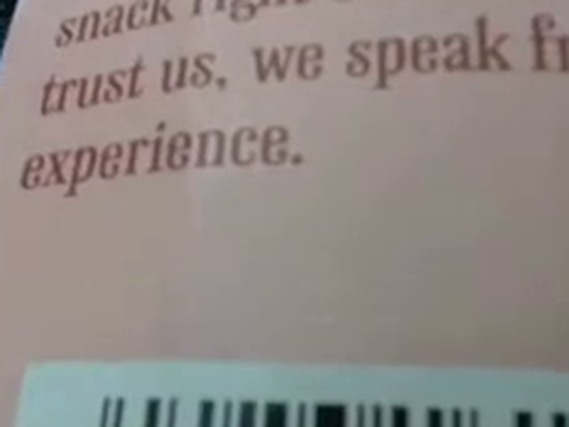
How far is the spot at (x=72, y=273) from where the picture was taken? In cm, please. roughly 6.0 cm
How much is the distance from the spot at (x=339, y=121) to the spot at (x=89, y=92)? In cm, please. roughly 2.3 cm
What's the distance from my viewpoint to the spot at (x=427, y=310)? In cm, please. roughly 5.6 cm
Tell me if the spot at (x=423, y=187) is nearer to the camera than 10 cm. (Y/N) Y
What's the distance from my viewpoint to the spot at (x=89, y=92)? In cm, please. roughly 7.0 cm
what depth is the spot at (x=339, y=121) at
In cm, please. roughly 6.3 cm
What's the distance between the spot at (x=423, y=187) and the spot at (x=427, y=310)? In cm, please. roughly 0.9 cm
